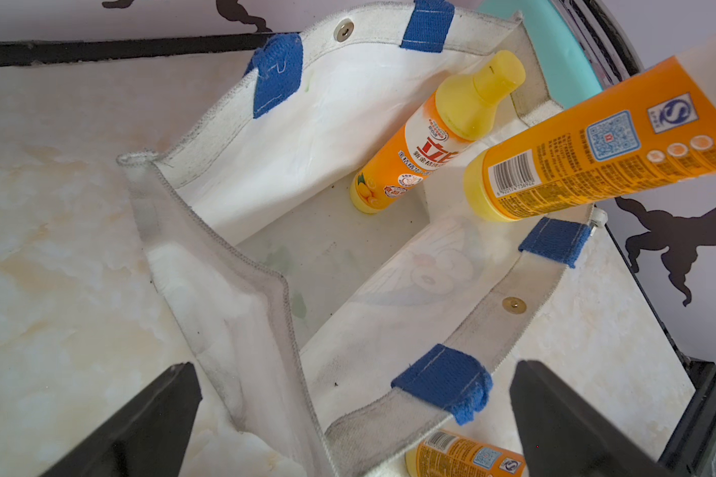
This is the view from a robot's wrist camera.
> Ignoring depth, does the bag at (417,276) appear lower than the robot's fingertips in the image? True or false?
False.
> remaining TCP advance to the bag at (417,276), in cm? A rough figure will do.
About 14 centimeters, forward only.
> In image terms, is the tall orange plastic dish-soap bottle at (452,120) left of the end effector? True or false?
False
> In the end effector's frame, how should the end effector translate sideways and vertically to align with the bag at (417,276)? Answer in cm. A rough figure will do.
The gripper should go 5 centimeters to the right and 8 centimeters down.
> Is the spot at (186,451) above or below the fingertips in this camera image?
In the camera image, the spot at (186,451) is below the fingertips.
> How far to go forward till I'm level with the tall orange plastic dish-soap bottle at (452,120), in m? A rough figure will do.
Around 0.21 meters forward.
